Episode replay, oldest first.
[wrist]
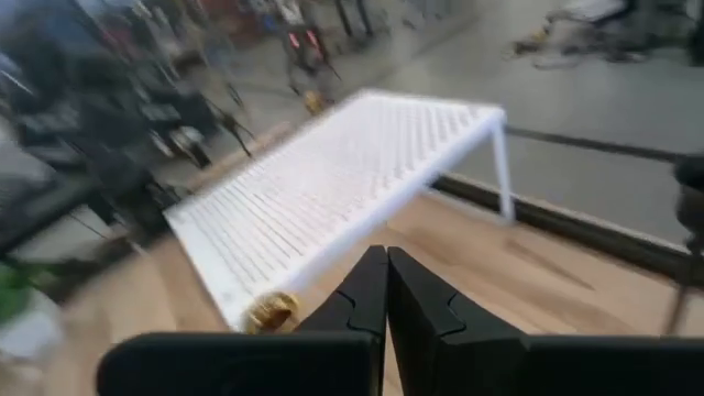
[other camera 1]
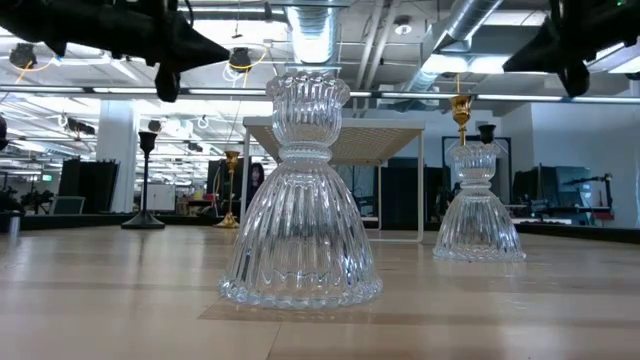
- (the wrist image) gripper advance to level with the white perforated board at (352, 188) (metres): 0.22
